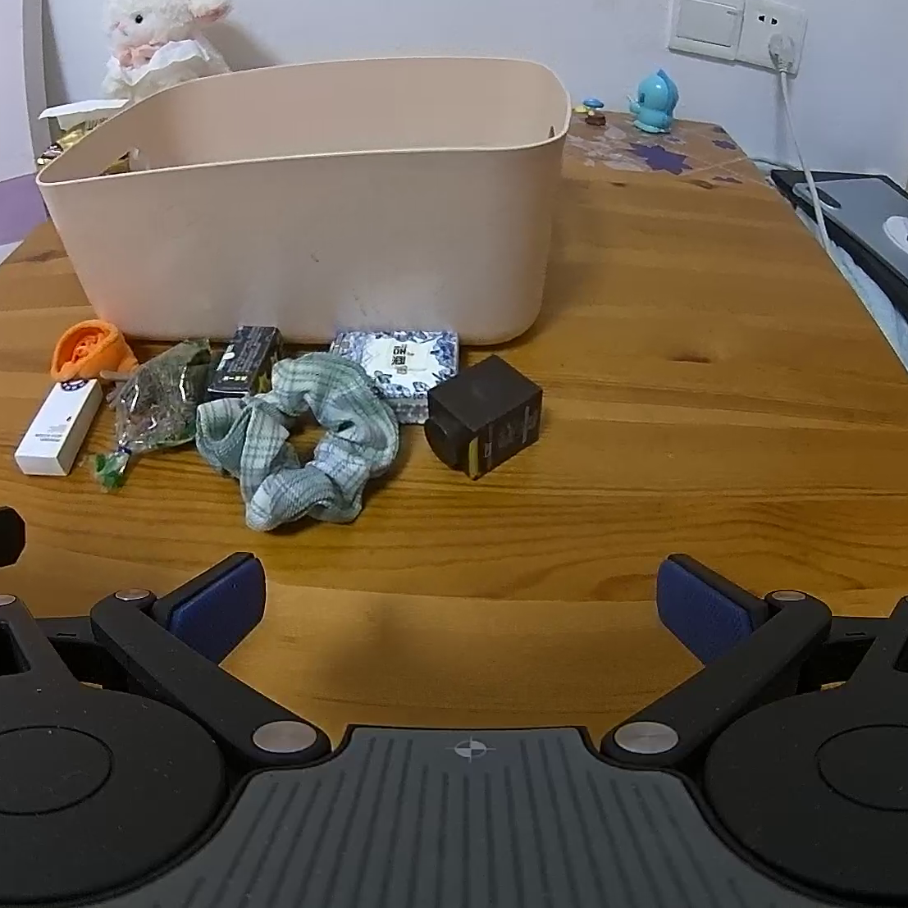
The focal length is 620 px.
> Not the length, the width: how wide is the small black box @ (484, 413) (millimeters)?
Maybe 51 mm.
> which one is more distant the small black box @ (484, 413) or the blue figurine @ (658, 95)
My answer is the blue figurine.
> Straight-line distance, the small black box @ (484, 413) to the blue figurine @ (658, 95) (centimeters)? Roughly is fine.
Around 50 cm, point to point.
